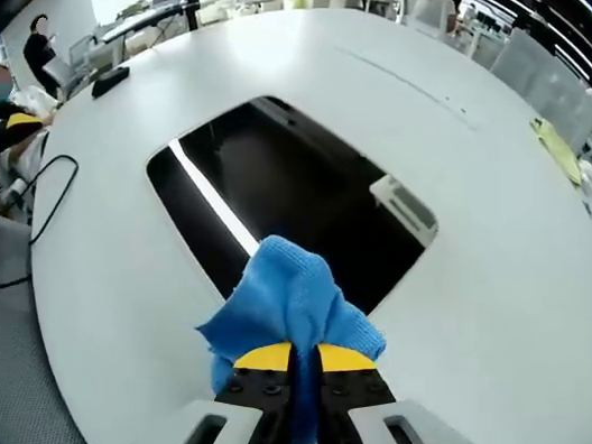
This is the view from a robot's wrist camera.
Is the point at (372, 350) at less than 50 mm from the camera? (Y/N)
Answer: N.
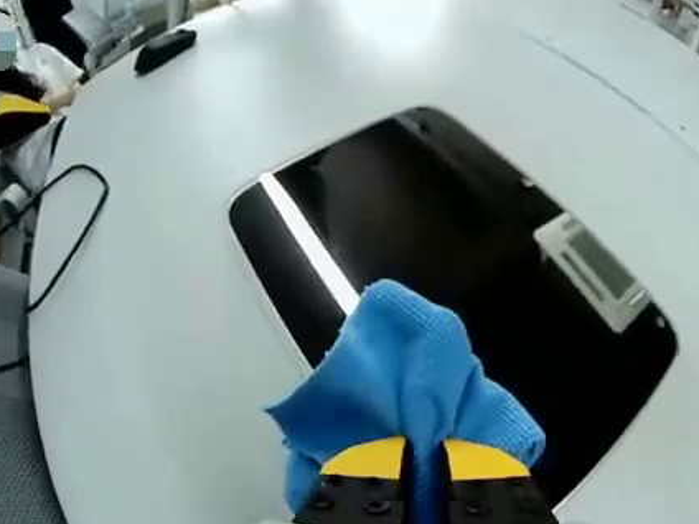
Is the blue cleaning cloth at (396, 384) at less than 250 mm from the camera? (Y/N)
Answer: Y.
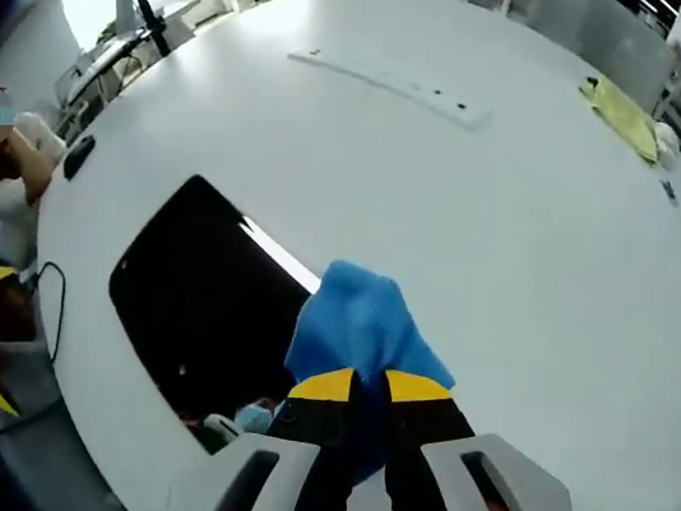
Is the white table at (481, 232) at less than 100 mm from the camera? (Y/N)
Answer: N.
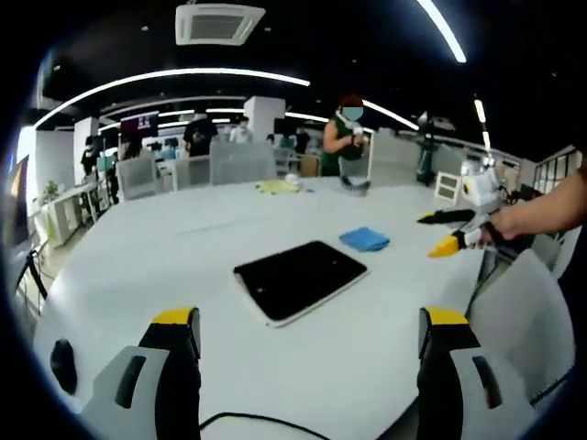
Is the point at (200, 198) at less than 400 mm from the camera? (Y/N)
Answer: N.
